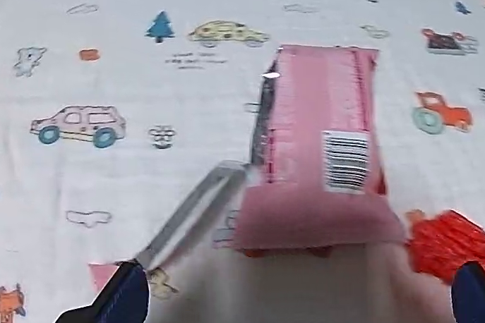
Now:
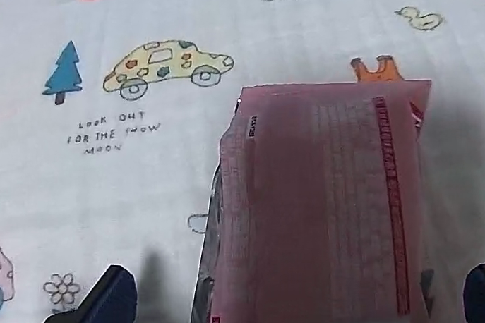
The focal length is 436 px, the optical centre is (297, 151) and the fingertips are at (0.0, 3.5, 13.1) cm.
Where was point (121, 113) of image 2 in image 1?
[201, 52]
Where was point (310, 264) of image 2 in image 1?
[321, 107]
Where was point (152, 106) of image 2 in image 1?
[220, 51]
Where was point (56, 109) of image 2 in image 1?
[156, 44]
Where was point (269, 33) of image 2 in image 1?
[288, 26]
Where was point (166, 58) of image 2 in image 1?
[228, 29]
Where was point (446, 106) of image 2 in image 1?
[386, 74]
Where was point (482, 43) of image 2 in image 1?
[411, 49]
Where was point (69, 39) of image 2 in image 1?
[162, 10]
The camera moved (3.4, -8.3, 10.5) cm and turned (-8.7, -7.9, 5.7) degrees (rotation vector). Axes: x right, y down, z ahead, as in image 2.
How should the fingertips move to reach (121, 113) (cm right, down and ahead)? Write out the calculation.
Match in image 1: (201, 52)
Lens distortion: significant, but it mostly cancels in the depth
With the camera's turn undone = (201, 52) rotated by (8.7, 7.9, -5.7) degrees = (247, -10)
Disparity in x = 247 - 121 = 126 px
Pixels from centre = 247 - 297 = -50 px
Depth = (focal length * move right - pixels from centre * move ahead) / disparity = (436 * 3.4 - (-50) * 10.5) / 126 = (1482.4 - (-525)) / 126 = 2007.4 / 126 = 15.9 cm
Right of the camera: about -6.8 cm
Down from the camera: about -1.4 cm
From the fingertips = (right, down, depth) - fingertips = (-6.8, -1.4, 15.9) - (0.0, 3.5, 13.1) = (-6.8, -4.9, 2.8) cm
If I closed now, would that point be between the fingertips? no
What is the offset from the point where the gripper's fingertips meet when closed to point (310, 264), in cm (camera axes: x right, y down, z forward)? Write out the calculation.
Match in image 1: (321, 107)
Lens distortion: small
With the camera's turn undone = (321, 107) rotated by (8.7, 7.9, -5.7) degrees = (376, 32)
Disparity in y = 32 - 264 = -232 px
Pixels from centre = 32 - 151 = -119 px
Depth = (focal length * move down - pixels from centre * move ahead) / disparity = (436 * (-8.3) - (-119) * 10.5) / (-232) = (-3618.8 - (-1249.5)) / (-232) = -2369.3 / (-232) = 10.2 cm
Right of the camera = (x - centre x) * depth / focal length = (310 - 297) * 10.2 / 436 = 0.3 cm
Down from the camera = (y - centre y) * depth / focal length = (264 - 151) * 10.2 / 436 = 2.6 cm
From the fingertips = (right, down, depth) - fingertips = (0.3, 2.6, 10.2) - (0.0, 3.5, 13.1) = (0.3, -0.9, -2.9) cm
If I closed now, would that point be between the fingertips? maybe
